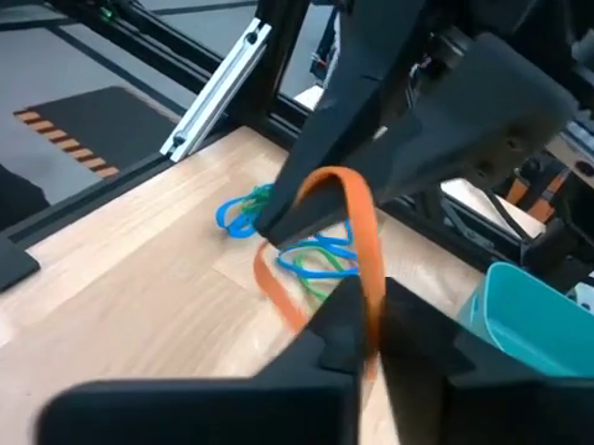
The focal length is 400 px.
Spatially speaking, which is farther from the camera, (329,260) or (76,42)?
(76,42)

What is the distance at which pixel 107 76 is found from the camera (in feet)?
6.26

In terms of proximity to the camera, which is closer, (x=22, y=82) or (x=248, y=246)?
(x=248, y=246)

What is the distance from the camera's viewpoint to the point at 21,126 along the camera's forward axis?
1491 millimetres

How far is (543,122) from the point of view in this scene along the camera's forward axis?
0.09 metres

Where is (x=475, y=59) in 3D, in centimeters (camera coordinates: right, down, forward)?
(4.4, -4.0, 9.5)

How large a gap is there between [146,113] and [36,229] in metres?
1.68

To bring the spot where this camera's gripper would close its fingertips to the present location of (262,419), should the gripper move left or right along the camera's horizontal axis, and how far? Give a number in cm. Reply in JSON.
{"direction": "left", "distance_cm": 2.2}

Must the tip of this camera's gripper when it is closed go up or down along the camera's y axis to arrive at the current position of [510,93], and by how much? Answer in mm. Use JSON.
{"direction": "up", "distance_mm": 50}

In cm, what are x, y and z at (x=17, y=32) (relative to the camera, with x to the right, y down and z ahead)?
(-124.7, -85.3, 190.1)

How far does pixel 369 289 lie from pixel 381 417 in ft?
0.66

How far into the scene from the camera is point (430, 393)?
6.2 cm

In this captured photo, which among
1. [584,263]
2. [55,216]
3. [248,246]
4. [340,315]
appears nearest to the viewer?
[340,315]

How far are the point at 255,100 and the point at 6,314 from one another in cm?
28.8

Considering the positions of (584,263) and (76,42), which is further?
(76,42)

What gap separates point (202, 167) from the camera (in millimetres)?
370

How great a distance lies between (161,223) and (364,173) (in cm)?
23.3

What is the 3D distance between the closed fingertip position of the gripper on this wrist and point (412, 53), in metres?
0.07

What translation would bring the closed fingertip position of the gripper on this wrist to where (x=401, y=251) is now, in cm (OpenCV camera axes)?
(8.3, 0.9, 27.7)

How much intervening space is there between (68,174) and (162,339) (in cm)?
136.4

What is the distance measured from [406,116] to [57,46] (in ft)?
7.50

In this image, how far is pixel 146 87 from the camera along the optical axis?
1.95 m

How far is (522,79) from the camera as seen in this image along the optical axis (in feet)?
0.30

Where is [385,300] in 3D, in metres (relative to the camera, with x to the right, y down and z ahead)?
(0.020, 0.017, 0.088)

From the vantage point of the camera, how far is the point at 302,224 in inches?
4.39

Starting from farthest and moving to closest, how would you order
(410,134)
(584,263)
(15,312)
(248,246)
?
(584,263) → (248,246) → (15,312) → (410,134)

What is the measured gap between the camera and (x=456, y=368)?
0.06 metres
